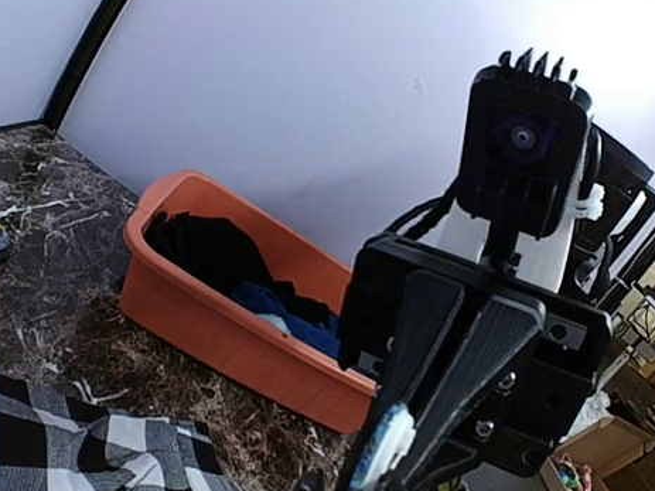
The distance between the lens and the point at (294, 112) is 75.0cm.
The point at (122, 75) appears at a camera distance of 75.1cm.
The point at (413, 405) has a depth from the camera of 12.6cm.
The distance between the lens and the point at (560, 234) is 16.1cm.
The direct distance between the point at (294, 112) and the point at (311, 19) works out to 15.2cm.
Between the point at (311, 19) and the point at (502, 343), the one more in the foreground is the point at (502, 343).
